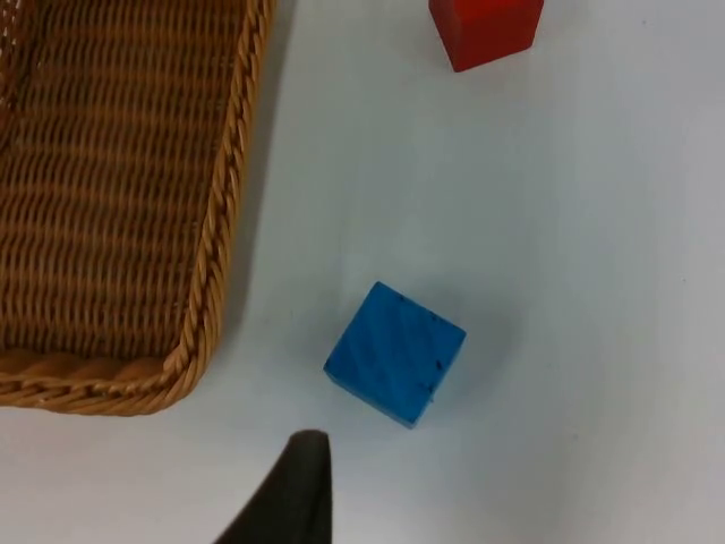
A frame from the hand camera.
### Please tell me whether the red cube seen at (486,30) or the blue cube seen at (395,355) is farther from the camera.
the red cube

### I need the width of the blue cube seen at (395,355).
~5.0 cm

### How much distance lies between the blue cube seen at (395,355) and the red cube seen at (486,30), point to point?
~18.8 cm

